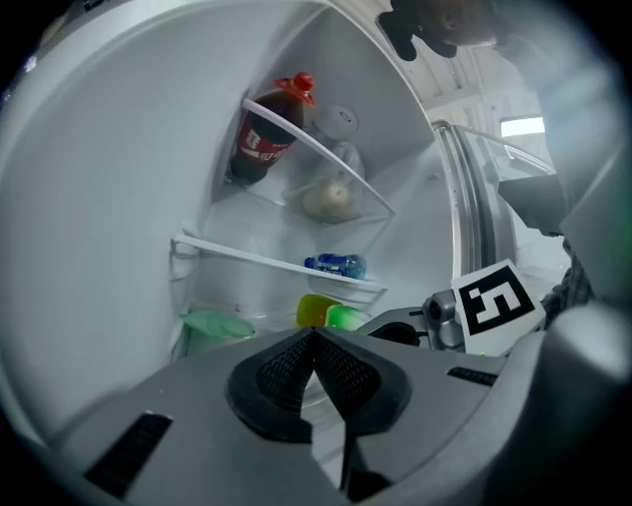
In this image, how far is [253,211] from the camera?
424mm

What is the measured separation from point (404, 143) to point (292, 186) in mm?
377

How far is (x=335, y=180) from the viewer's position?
1.307 feet

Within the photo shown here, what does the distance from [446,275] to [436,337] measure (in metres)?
0.217

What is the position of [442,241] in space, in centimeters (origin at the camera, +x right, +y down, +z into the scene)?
(27.4, -2.4, 27.3)

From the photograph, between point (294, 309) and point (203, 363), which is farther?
point (294, 309)

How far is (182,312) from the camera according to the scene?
0.232 metres

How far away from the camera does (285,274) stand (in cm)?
48.3

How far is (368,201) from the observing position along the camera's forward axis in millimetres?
448

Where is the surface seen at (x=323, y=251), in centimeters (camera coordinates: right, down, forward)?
(2.6, -0.4, 55.9)

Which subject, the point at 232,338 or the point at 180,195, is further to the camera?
the point at 232,338

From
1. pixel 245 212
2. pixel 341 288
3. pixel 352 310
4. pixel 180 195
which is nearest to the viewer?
pixel 180 195

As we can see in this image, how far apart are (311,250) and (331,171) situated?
276mm

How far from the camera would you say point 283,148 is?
0.850 ft

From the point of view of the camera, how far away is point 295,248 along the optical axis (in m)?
0.508

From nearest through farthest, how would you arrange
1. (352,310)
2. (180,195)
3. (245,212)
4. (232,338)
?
(180,195), (232,338), (352,310), (245,212)

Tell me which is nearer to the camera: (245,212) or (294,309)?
(245,212)

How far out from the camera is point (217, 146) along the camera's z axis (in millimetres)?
165

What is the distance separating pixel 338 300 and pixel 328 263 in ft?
0.413

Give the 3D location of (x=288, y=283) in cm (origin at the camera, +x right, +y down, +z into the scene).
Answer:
(-8.9, 9.9, 48.9)

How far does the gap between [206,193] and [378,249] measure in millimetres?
420

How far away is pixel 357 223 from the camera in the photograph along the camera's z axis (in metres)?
0.471

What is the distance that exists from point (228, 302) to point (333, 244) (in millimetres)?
378
